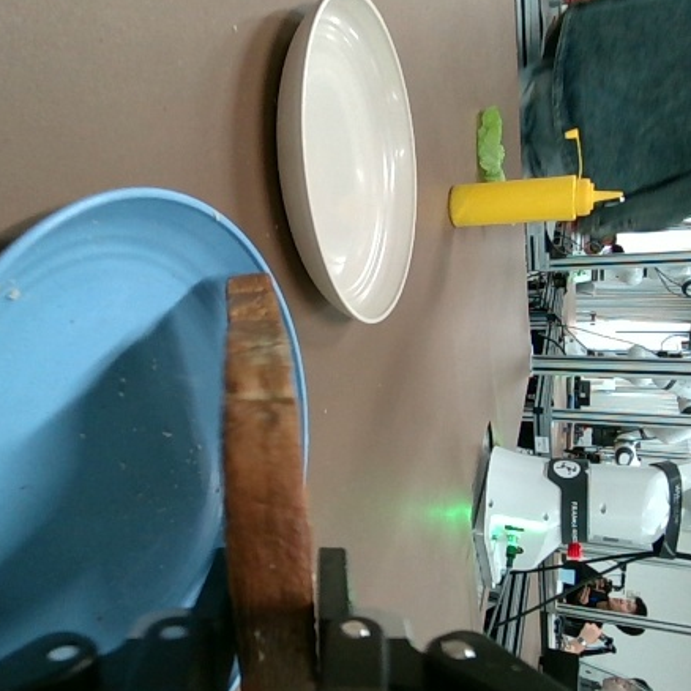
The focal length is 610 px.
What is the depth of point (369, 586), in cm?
48.4
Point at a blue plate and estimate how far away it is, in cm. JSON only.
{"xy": [46, 442], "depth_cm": 18.9}
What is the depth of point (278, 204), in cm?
33.5
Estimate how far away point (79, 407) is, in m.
0.201
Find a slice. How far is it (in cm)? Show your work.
Location: (265, 504)
Edges: (225, 502), (307, 497)
Size in pixels = sqrt((307 - 225)^2 + (502 - 497)^2) = 82 px
True size ≈ 1.8 cm
Distance from the camera = focal length * true size / size in pixels = 610 * 1.8 / 82 = 13.4 cm
